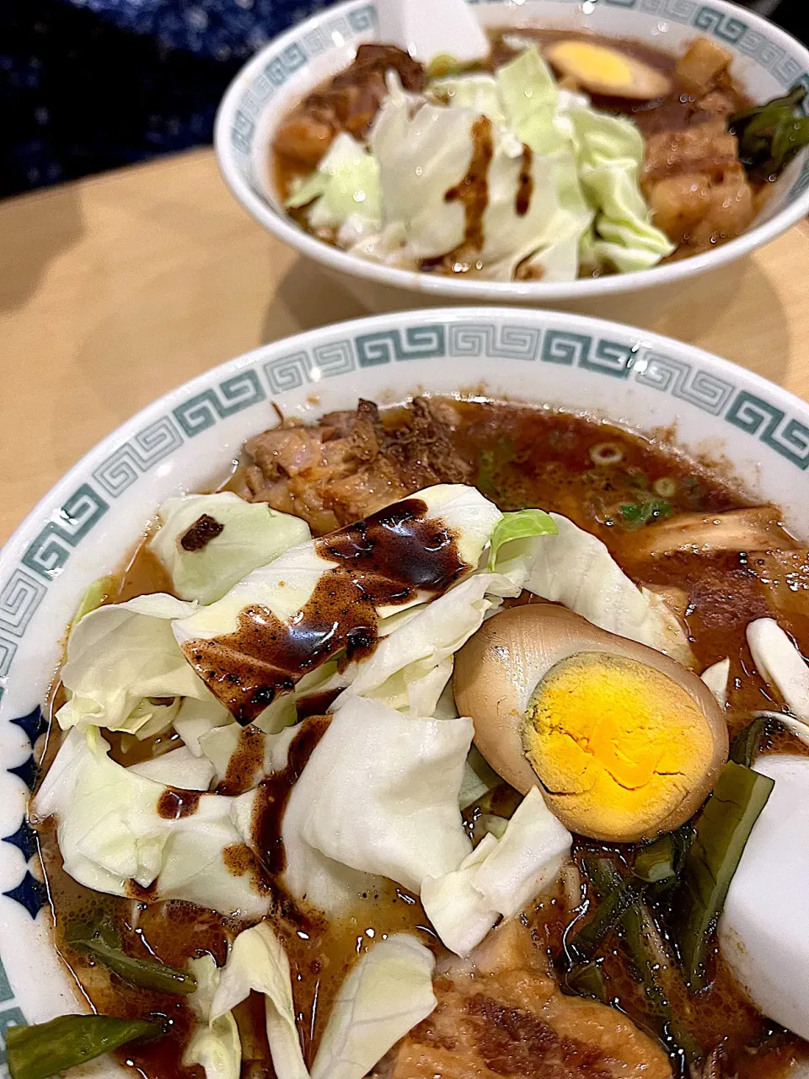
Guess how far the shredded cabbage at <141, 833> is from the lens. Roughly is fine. 22 centimetres
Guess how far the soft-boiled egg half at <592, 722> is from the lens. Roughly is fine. 22 centimetres
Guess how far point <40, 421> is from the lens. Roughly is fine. 33 centimetres
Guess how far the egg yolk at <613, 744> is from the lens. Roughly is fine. 22 centimetres
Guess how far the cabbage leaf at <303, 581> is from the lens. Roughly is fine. 23 centimetres
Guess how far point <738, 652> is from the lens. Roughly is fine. 25 centimetres
